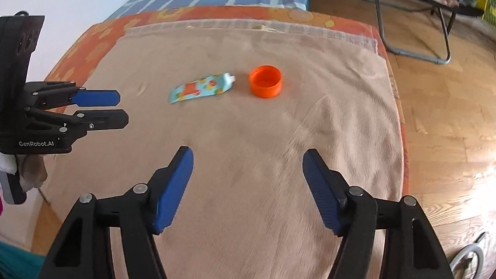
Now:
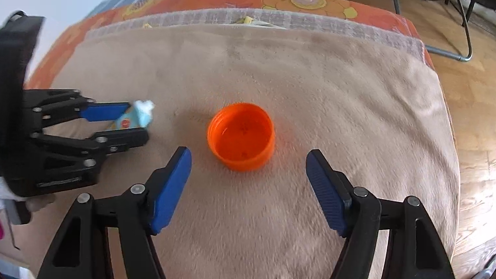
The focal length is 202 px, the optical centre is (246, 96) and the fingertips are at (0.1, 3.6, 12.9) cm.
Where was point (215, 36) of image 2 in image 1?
[244, 36]
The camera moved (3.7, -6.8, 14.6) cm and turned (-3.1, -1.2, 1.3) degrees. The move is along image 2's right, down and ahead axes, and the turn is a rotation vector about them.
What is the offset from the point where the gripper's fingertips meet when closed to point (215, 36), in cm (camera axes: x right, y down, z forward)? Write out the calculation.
Match in image 1: (244, 36)
Lens distortion: small
With the camera's turn undone = (244, 36) rotated by (3.1, 1.2, -1.3) degrees = (247, 24)
Disparity in x = 247 − 215 = 32 px
Pixels from centre = 247 − 246 = 1 px
Depth = (focal length × move right − pixels from centre × move ahead) ÷ disparity = (202 × 3.7 − 1 × 14.6) ÷ 32 = (747.4 − 14.6) ÷ 32 = 732.8 ÷ 32 = 22.9 cm
Right of the camera ≈ -3.6 cm
Down from the camera ≈ -7.1 cm
From the fingertips = (right, down, depth) − fingertips = (-3.6, -7.1, 22.9) − (0.1, 3.6, 12.9) = (-3.7, -10.7, 10.0) cm
Would the fingertips close on that exact spot? no
